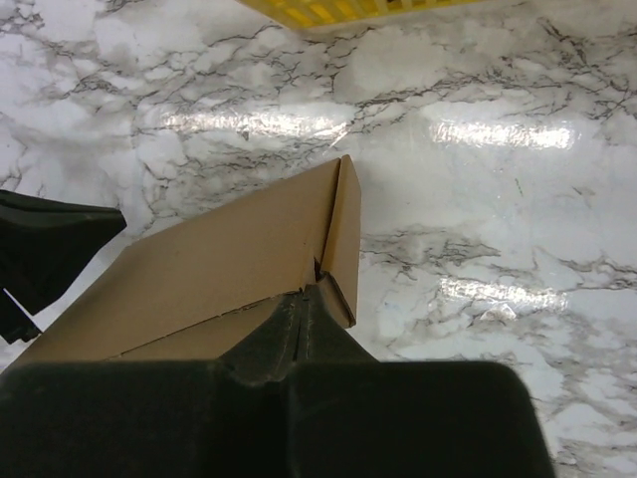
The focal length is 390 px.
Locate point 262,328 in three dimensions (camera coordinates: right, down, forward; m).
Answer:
(-0.015, 0.022, 0.100)

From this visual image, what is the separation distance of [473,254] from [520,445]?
0.272m

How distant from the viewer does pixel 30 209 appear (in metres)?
0.232

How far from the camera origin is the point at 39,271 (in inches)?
9.60

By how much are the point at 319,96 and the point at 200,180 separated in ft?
0.384

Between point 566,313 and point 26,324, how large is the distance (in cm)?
35.7

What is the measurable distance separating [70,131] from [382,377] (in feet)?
1.268

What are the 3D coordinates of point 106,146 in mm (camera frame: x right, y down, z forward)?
(-182, -80, 328)

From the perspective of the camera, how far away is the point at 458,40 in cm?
25.9

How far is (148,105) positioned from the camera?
31.3 cm

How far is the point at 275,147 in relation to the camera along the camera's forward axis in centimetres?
29.9

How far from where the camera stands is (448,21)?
0.258 meters

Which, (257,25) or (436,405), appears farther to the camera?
(257,25)

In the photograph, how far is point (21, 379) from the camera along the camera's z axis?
0.034 m

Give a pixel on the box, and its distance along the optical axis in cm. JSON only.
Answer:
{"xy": [220, 259], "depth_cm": 21.0}

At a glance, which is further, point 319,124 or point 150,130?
point 150,130

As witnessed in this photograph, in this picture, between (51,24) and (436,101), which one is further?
(51,24)

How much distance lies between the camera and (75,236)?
0.258 m
